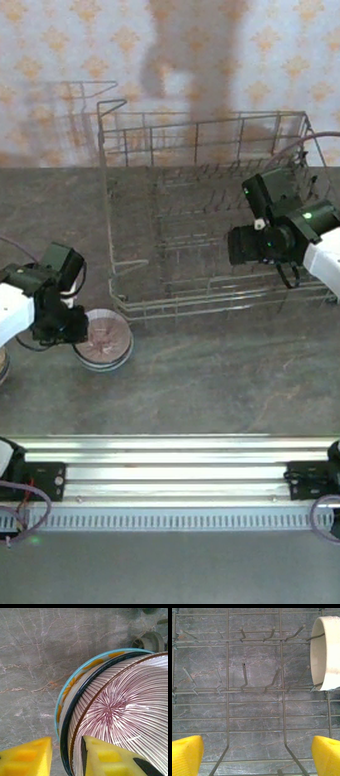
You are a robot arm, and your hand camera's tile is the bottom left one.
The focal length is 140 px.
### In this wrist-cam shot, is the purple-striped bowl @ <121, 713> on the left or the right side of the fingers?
Right

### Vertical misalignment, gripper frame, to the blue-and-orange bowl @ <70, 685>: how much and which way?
Up by 2.9cm

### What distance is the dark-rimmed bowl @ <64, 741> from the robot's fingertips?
0.3cm

